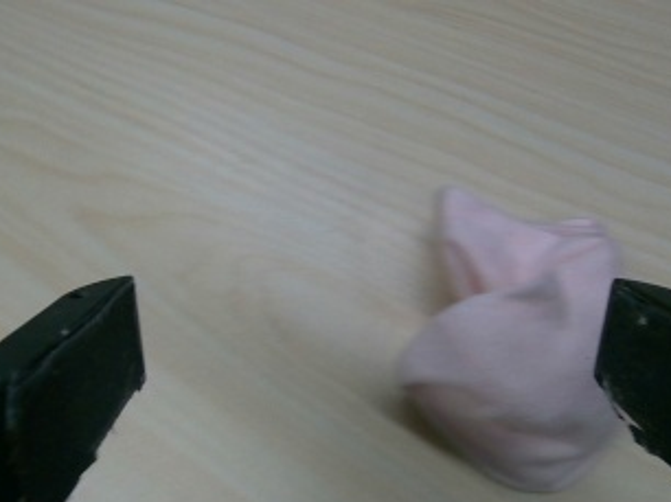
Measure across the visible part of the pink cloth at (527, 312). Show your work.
Actual size ≈ 8.9 cm
Edge pixels: (490, 475), (547, 225)
Apparent size = √((547 − 490)² + (475 − 225)²) = 256 px
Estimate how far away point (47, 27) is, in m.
0.263
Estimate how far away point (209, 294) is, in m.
0.192
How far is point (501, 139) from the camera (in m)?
0.212
